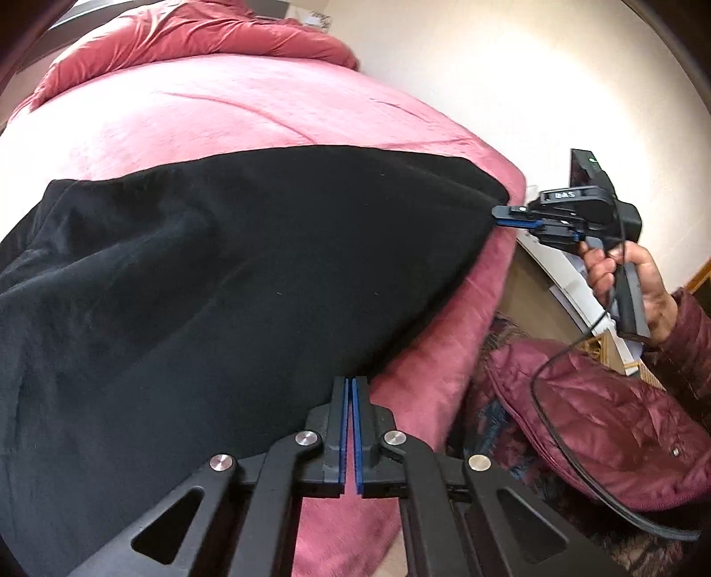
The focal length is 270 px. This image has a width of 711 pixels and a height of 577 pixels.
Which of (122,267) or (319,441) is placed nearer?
(319,441)

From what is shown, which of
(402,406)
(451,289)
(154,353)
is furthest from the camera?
(451,289)

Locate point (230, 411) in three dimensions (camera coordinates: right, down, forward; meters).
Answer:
(-0.056, 0.049, 0.114)

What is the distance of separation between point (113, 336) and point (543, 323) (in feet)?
4.995

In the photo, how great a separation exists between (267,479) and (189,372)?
0.083m

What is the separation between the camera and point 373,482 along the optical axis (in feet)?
0.208

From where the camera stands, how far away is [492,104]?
1.193m

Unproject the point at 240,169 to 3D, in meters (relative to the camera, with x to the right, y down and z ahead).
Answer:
(-0.090, -0.117, 0.195)

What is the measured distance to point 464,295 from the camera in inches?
9.66

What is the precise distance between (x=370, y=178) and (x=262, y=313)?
0.175 m

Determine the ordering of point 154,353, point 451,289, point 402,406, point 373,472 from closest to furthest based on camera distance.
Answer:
point 373,472 < point 154,353 < point 402,406 < point 451,289

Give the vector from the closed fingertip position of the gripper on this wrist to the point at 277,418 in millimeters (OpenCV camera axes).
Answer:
(-34, 18, -10)

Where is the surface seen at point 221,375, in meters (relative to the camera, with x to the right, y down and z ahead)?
(-0.062, 0.033, 0.120)

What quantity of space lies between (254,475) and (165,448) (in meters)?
0.071

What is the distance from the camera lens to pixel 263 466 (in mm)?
64

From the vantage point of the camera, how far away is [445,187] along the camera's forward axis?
0.291 m

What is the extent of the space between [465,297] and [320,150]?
20.4 cm

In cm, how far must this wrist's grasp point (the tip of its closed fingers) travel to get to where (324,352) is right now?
2.2

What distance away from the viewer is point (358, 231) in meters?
0.202

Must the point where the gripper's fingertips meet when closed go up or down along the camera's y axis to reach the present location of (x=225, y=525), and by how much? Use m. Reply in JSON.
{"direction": "down", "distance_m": 0.018}

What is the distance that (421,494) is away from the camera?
53mm

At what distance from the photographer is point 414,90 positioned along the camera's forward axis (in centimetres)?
142.5

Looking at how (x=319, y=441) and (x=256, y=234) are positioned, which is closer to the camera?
(x=319, y=441)

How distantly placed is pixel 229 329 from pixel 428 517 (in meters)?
0.125

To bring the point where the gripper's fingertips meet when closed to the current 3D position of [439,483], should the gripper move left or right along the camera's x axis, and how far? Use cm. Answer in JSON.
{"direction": "right", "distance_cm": 2.3}

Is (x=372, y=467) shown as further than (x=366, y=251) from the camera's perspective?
No

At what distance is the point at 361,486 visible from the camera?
6.4 cm
